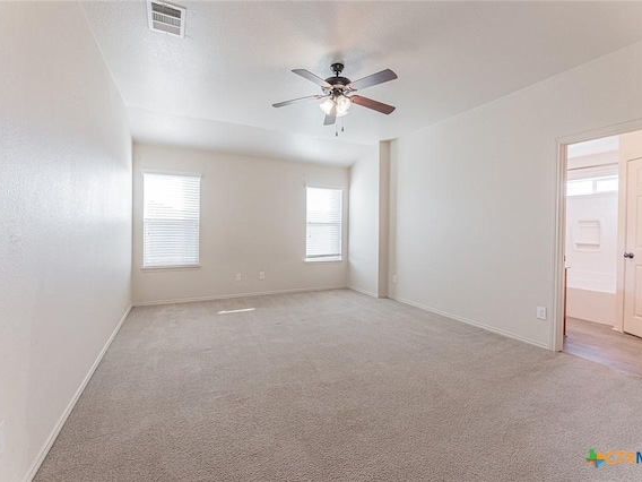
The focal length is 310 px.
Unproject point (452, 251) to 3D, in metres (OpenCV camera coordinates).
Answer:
(1.82, 0.15, 4.23)

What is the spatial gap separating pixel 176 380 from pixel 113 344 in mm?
1218

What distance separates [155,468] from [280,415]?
0.73m

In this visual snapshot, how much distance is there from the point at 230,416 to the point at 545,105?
3995 mm

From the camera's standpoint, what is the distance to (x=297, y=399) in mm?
2179

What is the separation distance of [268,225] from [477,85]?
3.91 meters

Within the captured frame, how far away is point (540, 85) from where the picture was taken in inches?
124

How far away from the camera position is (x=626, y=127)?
2.60 m

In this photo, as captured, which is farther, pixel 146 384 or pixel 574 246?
pixel 574 246

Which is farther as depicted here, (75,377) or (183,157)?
(183,157)

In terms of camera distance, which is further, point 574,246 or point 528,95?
point 574,246

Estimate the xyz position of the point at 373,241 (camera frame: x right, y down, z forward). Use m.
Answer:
(0.96, 0.01, 5.60)

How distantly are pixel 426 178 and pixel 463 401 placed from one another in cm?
330

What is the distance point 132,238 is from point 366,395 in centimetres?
428

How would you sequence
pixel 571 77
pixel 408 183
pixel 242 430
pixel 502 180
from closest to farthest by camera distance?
pixel 242 430, pixel 571 77, pixel 502 180, pixel 408 183

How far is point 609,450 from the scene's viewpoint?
169cm

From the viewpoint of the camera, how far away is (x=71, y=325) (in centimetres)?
202

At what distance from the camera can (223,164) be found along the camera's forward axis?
17.7ft

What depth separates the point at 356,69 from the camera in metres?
2.89

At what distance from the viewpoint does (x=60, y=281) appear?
1.83 meters

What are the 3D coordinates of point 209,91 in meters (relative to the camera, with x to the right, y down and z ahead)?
(-1.23, -1.65, 3.38)

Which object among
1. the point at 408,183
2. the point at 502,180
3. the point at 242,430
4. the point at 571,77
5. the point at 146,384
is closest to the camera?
the point at 242,430

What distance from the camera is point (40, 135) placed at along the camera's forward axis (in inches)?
61.4
